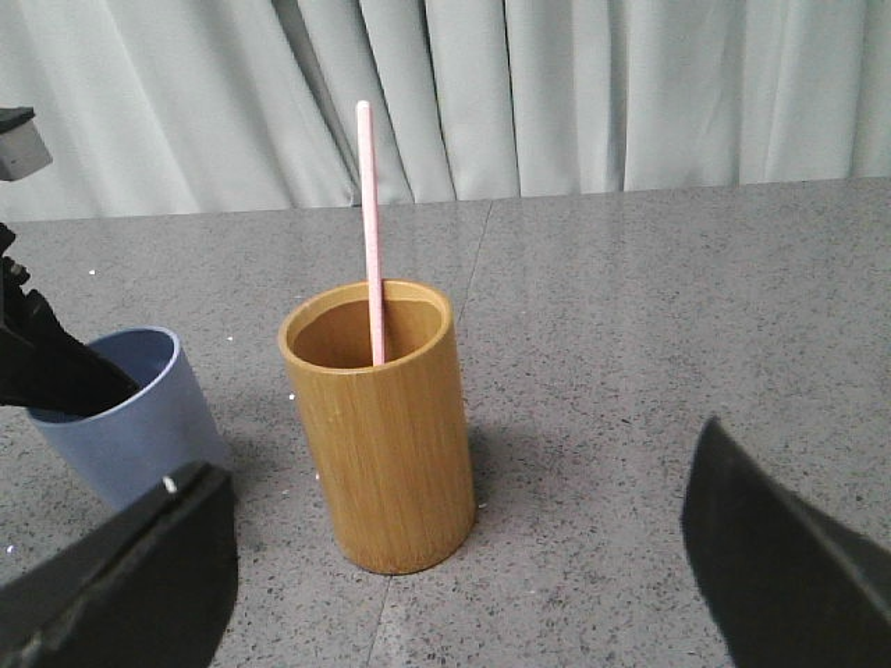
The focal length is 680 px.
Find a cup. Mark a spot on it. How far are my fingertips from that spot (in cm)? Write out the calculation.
Where the fingertips would meet: pixel (458, 506), depth ≈ 11.7 cm
Cup: pixel (384, 427), depth ≈ 30.3 cm
Forward = object depth - fingertip depth = 30.3 - 11.7 = 18.6 cm
Right of the fingertips ≈ -2.8 cm
Down from the fingertips ≈ 1.7 cm
Distance = √(forward² + right² + down²) = √(18.6² + (-2.8)² + 1.7²) = 18.9 cm
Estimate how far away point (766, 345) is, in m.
0.48
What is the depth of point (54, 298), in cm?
68.3
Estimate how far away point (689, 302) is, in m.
0.53
